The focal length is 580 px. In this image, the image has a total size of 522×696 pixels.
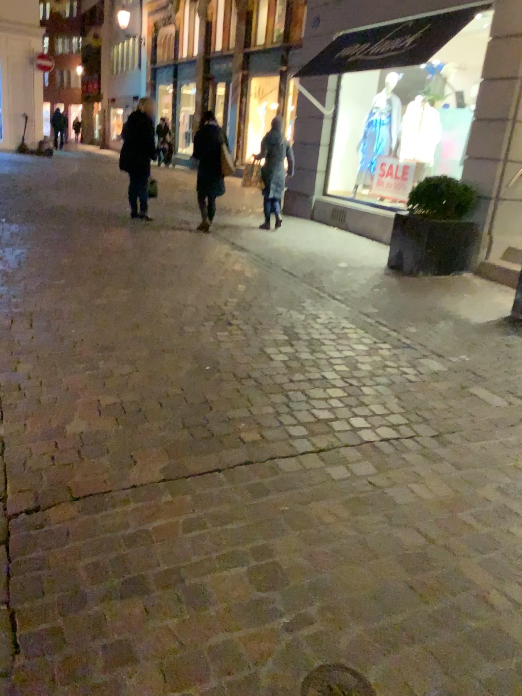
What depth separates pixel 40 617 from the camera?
61.9 inches

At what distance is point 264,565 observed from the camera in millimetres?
1809

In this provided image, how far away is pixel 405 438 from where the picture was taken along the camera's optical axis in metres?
2.69

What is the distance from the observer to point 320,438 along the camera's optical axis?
260 cm

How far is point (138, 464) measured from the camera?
2273 millimetres

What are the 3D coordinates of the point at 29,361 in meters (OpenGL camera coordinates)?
(-1.26, -0.12, -3.15)

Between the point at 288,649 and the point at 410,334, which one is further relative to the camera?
the point at 410,334

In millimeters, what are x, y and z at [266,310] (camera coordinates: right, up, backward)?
(49, 232, -4402)

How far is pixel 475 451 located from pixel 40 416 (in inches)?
77.9

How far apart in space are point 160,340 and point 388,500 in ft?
6.13

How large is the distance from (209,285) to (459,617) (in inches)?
140

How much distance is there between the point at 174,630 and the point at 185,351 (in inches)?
79.7

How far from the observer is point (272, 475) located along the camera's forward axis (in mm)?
2279

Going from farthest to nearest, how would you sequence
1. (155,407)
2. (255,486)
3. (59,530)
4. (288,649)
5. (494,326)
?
(494,326) > (155,407) > (255,486) > (59,530) > (288,649)

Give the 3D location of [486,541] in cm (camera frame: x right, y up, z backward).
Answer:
(79, -70, -202)

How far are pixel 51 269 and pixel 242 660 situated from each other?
13.4 ft

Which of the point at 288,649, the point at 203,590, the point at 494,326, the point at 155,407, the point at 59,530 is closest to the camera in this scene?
the point at 288,649

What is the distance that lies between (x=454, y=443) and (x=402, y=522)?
770mm

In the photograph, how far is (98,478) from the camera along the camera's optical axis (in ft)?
7.12

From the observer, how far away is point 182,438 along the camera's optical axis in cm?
249

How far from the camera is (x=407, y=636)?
1.60 meters

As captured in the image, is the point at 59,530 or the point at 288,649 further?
the point at 59,530

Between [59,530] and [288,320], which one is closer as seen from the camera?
[59,530]
